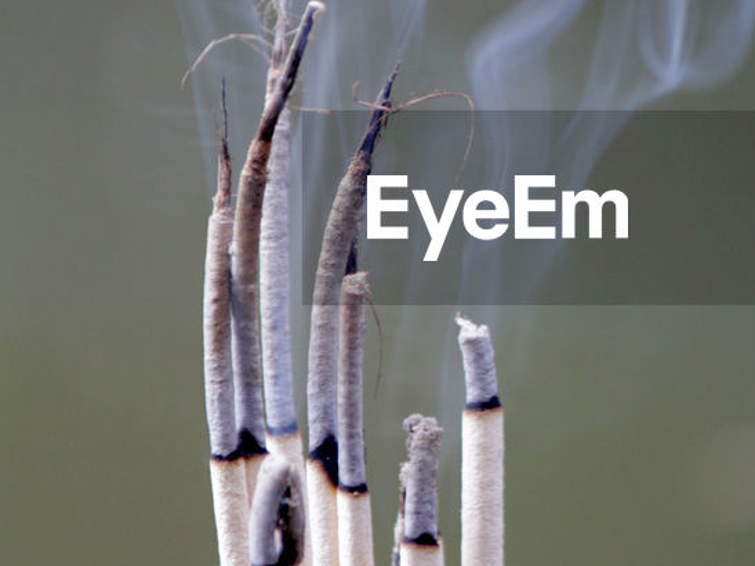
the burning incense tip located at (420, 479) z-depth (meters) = 0.16
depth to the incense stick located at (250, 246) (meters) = 0.17
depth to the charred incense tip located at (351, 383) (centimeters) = 17
